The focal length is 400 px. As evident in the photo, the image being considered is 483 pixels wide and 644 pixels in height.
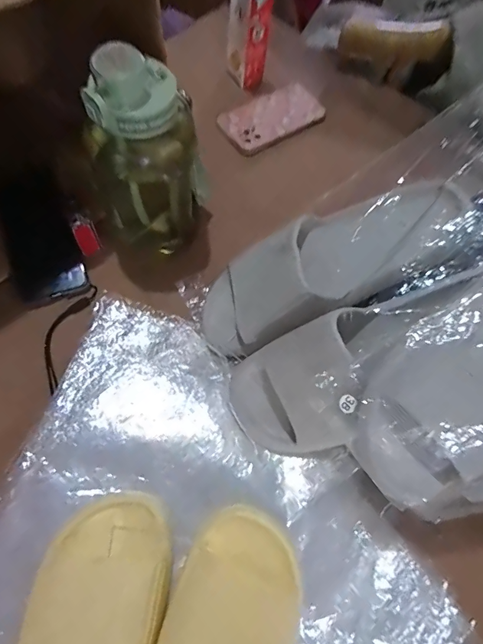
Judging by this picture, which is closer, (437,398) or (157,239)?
(437,398)

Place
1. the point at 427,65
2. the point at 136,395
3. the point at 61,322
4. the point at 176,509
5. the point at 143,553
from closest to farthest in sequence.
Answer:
the point at 143,553 → the point at 176,509 → the point at 136,395 → the point at 61,322 → the point at 427,65

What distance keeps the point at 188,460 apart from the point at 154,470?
0.03 metres

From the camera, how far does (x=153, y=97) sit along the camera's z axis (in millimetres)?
349

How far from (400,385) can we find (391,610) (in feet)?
0.68

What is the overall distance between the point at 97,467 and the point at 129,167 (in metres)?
0.30

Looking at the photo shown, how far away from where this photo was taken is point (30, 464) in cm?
37.4

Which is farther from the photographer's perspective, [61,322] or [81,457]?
[61,322]

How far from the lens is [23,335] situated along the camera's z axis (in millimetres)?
462

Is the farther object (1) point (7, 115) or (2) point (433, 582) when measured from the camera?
(1) point (7, 115)

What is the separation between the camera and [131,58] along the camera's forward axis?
33.2 centimetres

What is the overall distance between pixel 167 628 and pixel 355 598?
165 millimetres

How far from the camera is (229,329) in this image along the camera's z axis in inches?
17.50

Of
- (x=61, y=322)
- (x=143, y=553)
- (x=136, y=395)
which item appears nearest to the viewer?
(x=143, y=553)

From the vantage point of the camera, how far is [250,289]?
1.406ft

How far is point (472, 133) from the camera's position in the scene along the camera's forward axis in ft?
1.34

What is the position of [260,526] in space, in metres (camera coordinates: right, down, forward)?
(0.017, 0.185, 0.357)

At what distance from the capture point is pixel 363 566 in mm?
363

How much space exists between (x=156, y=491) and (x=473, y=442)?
0.893ft

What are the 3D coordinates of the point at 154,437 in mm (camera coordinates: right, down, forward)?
(-86, 114, 390)

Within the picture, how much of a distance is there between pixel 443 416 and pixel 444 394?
0.02 meters

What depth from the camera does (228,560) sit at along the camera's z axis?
33.9 cm

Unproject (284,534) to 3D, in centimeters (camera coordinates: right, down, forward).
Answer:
(4.0, 19.6, 36.2)
